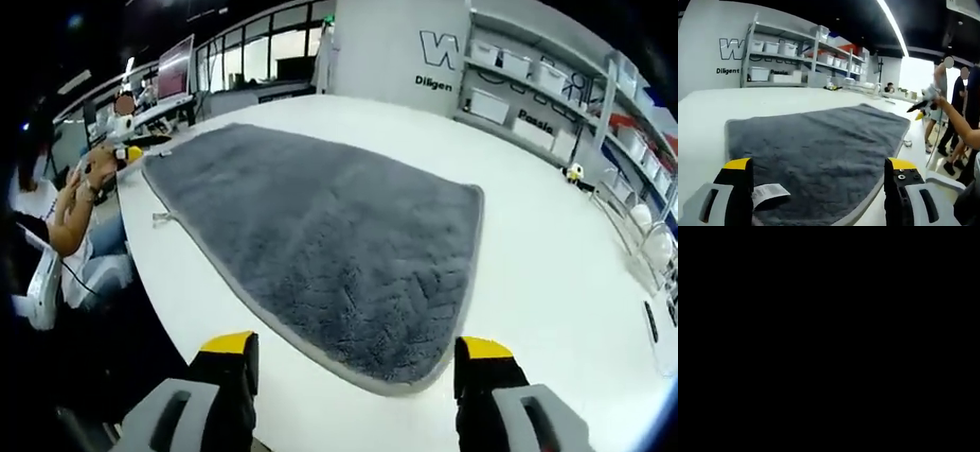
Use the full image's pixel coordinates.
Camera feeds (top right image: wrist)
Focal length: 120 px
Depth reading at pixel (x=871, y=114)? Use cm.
The depth is 55 cm.
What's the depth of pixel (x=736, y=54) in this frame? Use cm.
Close to 177 cm.
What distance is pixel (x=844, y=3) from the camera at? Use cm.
Pixel (x=844, y=3) sits about 195 cm away.
